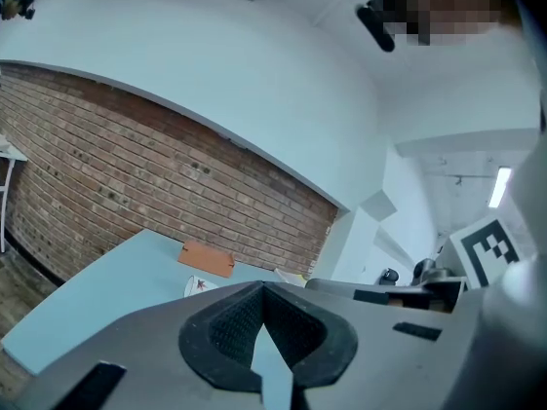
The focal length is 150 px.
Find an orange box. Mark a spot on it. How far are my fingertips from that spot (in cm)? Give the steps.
Where the fingertips would meet: pixel (269, 279), depth ~ 11.0 cm
Orange box: pixel (206, 256), depth ~ 59.2 cm
Ahead = object depth - fingertip depth = 59.2 - 11.0 = 48.2 cm
Right of the fingertips ~ -23.4 cm
Down from the fingertips ~ 13.8 cm
Straight-line distance = sqrt(ahead**2 + right**2 + down**2) = sqrt(48.2**2 + (-23.4)**2 + 13.8**2) = 55.3 cm
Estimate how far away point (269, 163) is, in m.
0.921
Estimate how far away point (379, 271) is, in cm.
160.1
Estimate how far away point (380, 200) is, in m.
0.938
